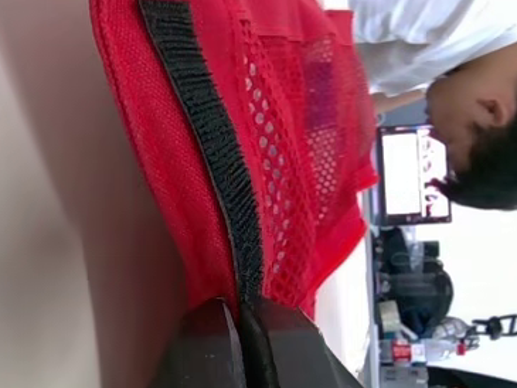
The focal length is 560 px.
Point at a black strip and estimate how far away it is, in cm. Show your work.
Location: (169, 17)
Opposite edges: (163, 0), (261, 283)
Apparent span = √((261 − 163)² + (283 − 0)²) = 299 px
True span ≈ 5.3 cm
Depth = focal length × true span ÷ apparent span = 560 × 5.3 ÷ 299 = 9.9 cm
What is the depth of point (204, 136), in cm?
9.4
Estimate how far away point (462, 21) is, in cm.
86.0
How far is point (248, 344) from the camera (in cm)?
8.0
